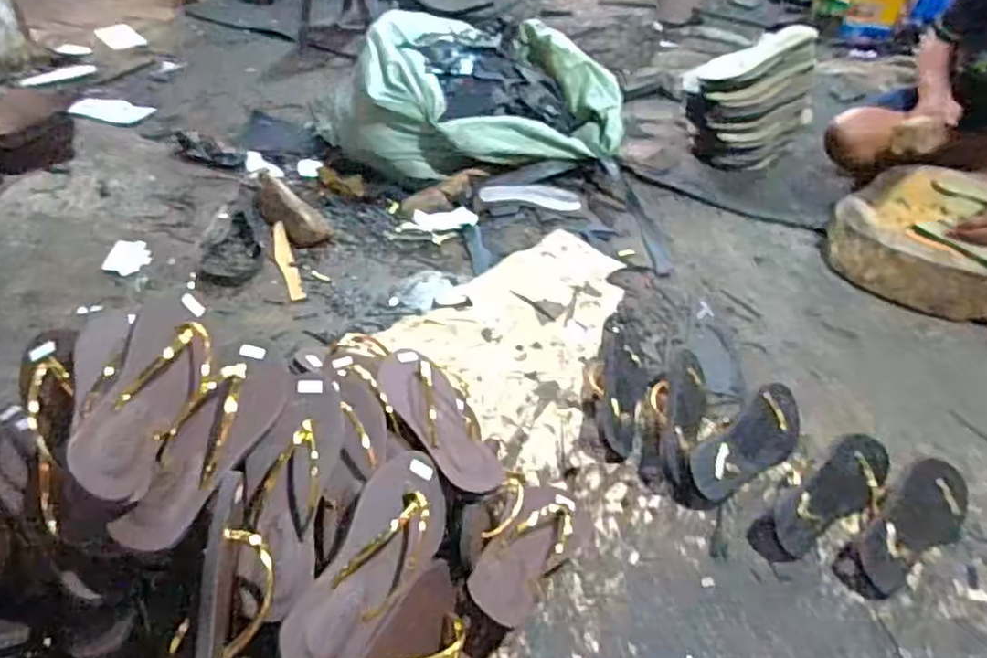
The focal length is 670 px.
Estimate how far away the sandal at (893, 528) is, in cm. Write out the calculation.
Endpoints: (958, 470), (859, 594)
Actual size ≈ 19.1 cm
Size in the image = √((958 - 859)² + (594 - 470)²) = 159 px
Distance = focal length × actual size / size in the image = 670 × 19.1 / 159 = 80.5 cm
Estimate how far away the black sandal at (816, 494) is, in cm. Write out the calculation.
Endpoints: (762, 557), (883, 445)
Actual size ≈ 20.6 cm
Size in the image = √((883 - 762)² + (557 - 445)²) = 165 px
Distance = focal length × actual size / size in the image = 670 × 20.6 / 165 = 83.6 cm
